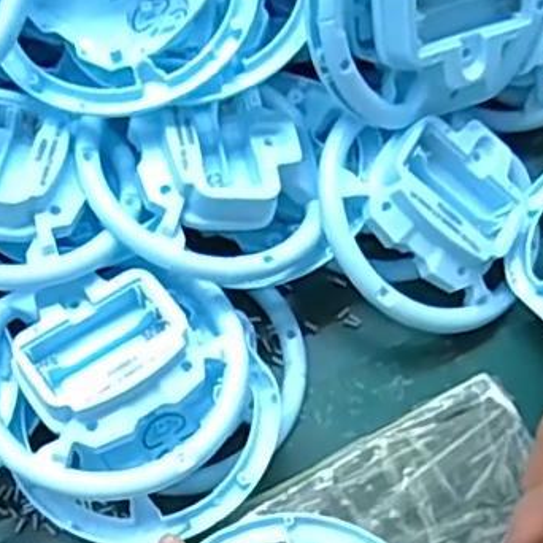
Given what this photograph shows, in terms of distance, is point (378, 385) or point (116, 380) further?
point (378, 385)

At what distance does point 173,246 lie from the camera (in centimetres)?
33.1

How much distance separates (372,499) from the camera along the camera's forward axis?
12.99 inches

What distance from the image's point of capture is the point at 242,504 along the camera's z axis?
32.5 centimetres

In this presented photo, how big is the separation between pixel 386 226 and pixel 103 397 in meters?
0.13

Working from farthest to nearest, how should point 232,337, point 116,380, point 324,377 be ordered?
point 324,377
point 232,337
point 116,380

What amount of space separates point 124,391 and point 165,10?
0.490 ft

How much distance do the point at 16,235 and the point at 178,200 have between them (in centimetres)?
6.1

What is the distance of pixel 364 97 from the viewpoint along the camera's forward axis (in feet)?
1.17

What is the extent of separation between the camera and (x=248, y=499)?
326 millimetres

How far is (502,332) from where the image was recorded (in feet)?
1.25

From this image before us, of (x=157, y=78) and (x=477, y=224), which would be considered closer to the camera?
(x=157, y=78)

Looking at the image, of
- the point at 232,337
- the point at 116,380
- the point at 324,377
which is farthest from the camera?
the point at 324,377

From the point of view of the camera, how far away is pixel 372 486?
332mm

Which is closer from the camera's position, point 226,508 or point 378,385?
point 226,508

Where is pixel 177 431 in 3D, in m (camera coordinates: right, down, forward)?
(-0.036, 0.061, 0.335)

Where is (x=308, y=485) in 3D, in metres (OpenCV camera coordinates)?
(0.014, 0.081, 0.332)

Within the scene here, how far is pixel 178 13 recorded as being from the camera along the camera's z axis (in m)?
0.35

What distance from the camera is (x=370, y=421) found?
1.201ft

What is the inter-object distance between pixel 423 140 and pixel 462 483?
135 millimetres

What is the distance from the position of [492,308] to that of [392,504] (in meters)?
0.10

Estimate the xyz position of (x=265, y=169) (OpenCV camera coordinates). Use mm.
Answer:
(-2, -39, 345)

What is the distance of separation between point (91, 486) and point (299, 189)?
0.469ft
